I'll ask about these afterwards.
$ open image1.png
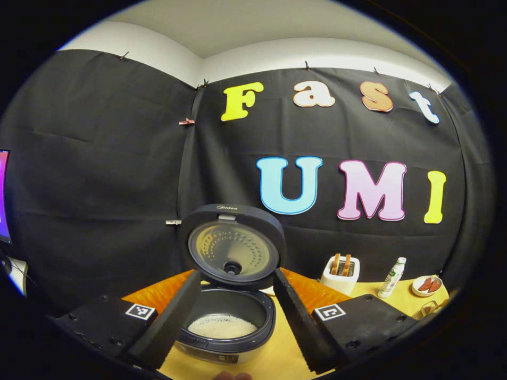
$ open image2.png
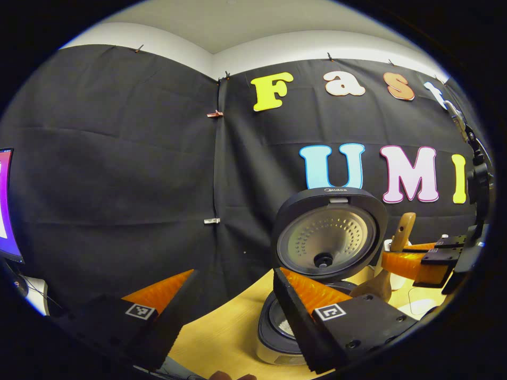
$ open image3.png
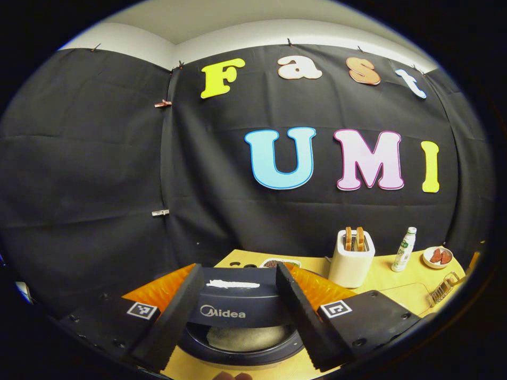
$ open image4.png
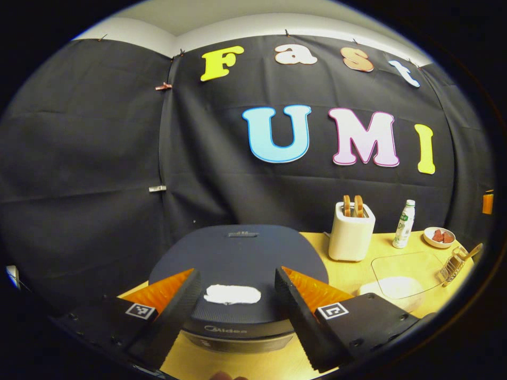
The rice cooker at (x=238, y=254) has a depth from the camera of 22.0 cm.
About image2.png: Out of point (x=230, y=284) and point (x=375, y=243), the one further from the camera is point (x=230, y=284).
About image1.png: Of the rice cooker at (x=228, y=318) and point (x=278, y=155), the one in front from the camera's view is the rice cooker at (x=228, y=318).
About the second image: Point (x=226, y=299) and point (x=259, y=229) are 70.9 cm apart.
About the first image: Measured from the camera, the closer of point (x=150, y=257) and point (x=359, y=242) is point (x=359, y=242).
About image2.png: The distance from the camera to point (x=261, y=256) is 93.0 cm.
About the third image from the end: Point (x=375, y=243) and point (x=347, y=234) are 7.4 cm apart.
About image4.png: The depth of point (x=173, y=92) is 83.5 cm.
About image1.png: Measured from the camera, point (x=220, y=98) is 102.3 cm away.
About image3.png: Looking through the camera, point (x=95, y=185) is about 49.5 cm away.
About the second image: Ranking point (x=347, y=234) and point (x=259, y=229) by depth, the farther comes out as point (x=259, y=229).
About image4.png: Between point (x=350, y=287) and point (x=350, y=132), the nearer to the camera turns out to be point (x=350, y=287).
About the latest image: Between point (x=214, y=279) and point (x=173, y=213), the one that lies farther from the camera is point (x=173, y=213).
